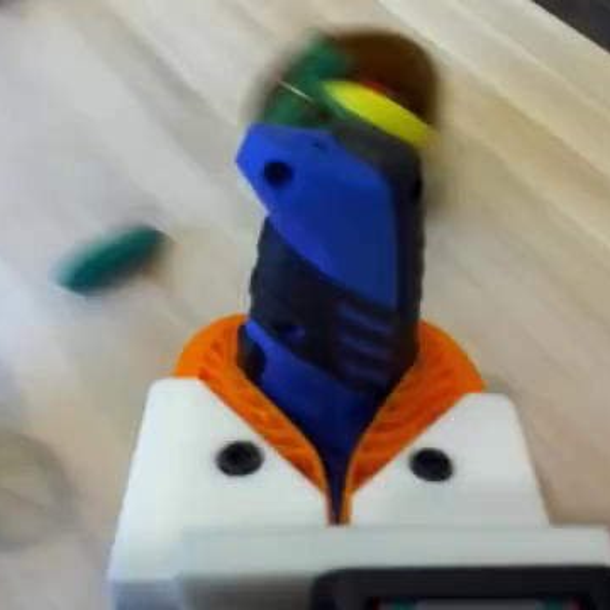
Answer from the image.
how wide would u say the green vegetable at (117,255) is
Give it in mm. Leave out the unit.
36

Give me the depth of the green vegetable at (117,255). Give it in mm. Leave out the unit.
508

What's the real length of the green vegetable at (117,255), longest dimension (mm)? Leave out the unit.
91

